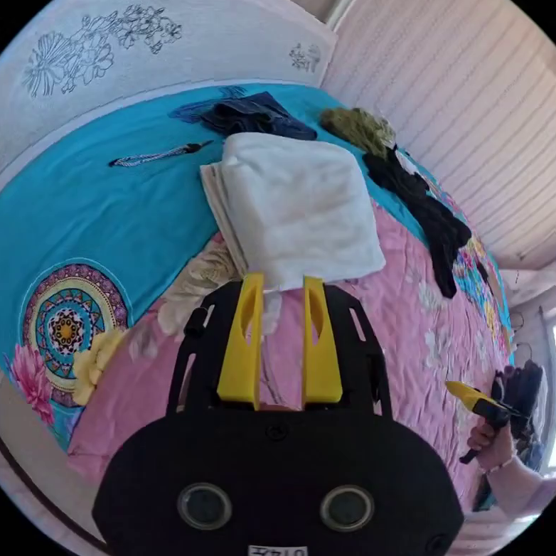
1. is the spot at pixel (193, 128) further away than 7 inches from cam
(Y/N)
Y
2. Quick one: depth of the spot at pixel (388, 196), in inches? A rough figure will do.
24 inches
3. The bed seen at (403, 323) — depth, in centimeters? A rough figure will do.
37 centimeters
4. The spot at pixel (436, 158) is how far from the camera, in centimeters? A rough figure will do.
109 centimeters
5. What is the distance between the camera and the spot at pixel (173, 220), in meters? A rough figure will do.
0.30 meters
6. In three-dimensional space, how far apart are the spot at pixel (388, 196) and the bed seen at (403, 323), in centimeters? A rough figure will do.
48 centimeters
